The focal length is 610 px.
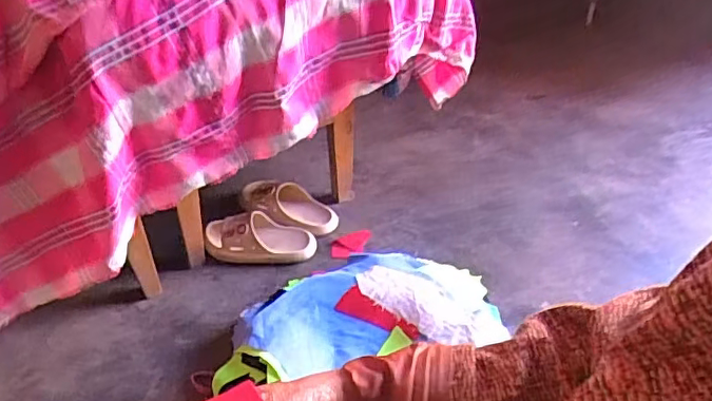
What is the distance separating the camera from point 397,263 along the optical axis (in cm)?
105.4

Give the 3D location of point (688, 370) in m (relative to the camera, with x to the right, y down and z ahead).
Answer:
(0.143, 0.074, 0.279)

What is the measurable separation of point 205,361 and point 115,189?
0.35 metres

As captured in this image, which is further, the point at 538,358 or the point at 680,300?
the point at 538,358

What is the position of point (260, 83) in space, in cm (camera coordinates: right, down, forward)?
(-13.6, -16.4, 84.4)

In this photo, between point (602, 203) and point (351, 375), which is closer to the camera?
point (351, 375)

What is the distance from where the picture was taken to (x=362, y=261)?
107.5 centimetres

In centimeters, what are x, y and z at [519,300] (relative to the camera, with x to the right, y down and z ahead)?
(28.7, 17.7, 111.2)

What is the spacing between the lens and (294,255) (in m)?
1.16

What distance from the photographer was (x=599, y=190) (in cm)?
133.6

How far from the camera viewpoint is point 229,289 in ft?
3.69

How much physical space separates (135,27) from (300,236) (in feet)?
1.88

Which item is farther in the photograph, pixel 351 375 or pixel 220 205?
pixel 220 205

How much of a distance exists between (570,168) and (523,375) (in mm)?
1049

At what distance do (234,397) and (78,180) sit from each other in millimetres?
537

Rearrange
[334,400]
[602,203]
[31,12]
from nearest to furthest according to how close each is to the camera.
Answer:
[334,400], [31,12], [602,203]

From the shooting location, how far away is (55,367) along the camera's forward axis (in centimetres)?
96.5

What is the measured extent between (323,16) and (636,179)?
844 mm

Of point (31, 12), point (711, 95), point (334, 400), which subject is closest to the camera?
point (334, 400)

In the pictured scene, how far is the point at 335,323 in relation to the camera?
3.138 feet

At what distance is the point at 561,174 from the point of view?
1.37m

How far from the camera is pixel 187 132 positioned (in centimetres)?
83.2

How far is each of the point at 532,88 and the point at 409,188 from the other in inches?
20.25
